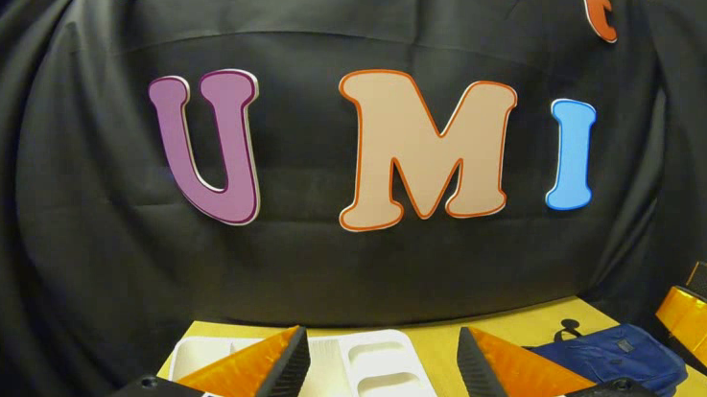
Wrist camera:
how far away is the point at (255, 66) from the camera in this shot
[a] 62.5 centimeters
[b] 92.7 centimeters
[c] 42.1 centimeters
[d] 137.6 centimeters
[c]
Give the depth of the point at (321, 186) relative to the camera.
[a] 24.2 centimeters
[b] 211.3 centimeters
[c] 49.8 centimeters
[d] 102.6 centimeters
[c]
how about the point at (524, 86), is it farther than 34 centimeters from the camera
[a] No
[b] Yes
[b]
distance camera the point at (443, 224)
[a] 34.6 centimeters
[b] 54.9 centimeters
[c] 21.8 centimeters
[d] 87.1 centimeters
[b]
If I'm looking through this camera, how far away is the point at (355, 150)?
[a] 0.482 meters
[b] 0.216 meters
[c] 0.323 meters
[a]
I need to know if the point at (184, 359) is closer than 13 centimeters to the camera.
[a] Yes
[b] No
[b]
